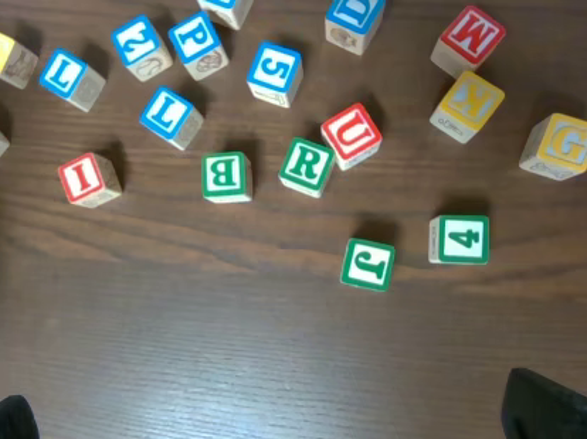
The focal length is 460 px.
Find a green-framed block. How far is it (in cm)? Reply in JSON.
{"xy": [369, 259], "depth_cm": 29.8}
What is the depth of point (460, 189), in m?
0.32
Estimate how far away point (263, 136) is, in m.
0.34
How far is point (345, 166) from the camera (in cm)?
31.7
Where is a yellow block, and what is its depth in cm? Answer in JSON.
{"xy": [474, 98], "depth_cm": 29.0}
